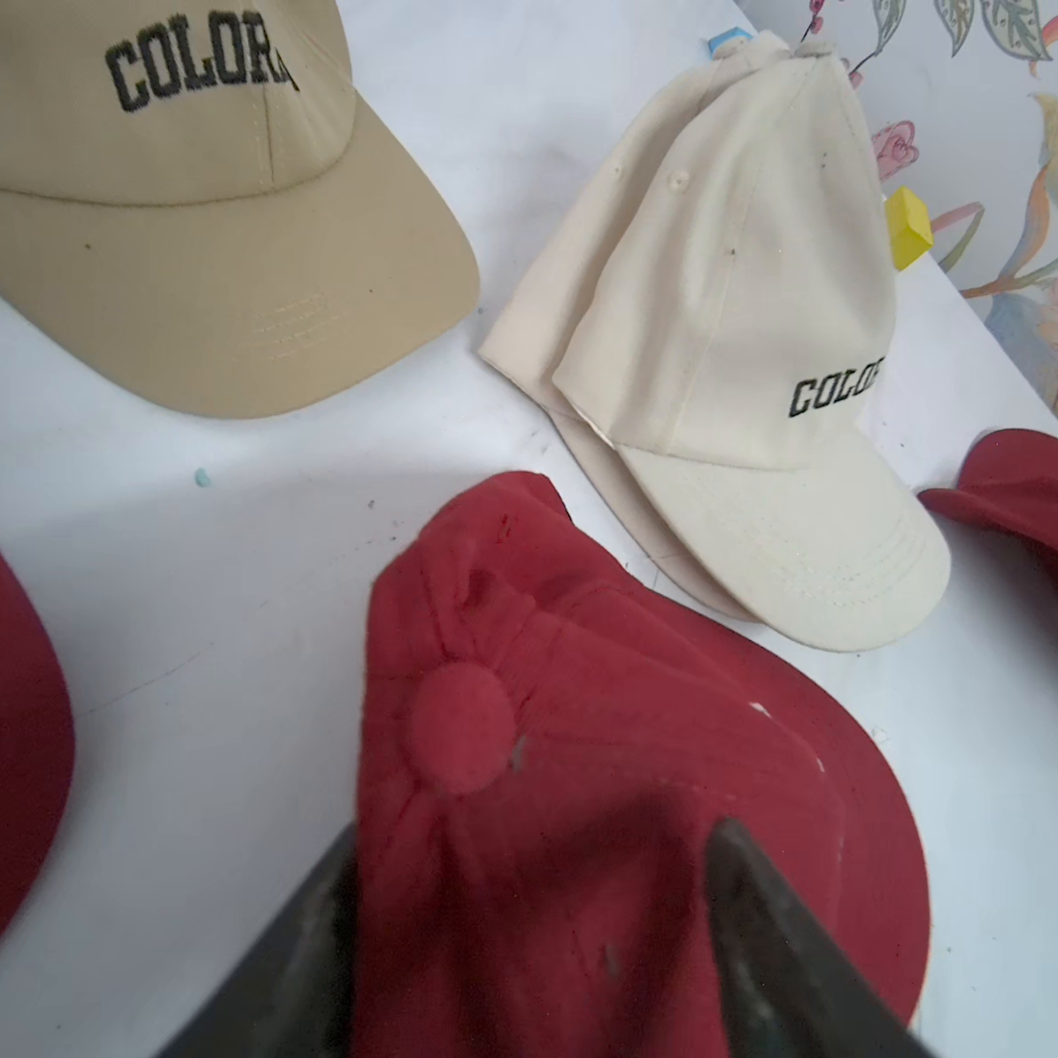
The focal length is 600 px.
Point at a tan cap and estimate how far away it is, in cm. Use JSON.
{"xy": [722, 363], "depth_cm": 22.2}
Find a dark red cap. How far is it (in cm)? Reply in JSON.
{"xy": [1017, 489], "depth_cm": 35.0}
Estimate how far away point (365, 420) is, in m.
0.22
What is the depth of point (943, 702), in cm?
30.8
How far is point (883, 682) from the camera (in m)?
0.29
